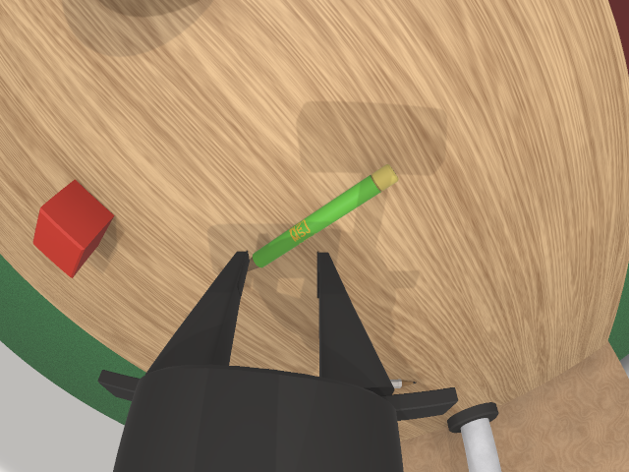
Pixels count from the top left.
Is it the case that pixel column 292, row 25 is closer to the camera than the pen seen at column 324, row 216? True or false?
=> True.
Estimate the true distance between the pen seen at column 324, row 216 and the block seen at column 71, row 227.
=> 154mm.
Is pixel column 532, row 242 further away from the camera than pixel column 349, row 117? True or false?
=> True.
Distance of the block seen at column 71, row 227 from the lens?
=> 136mm.
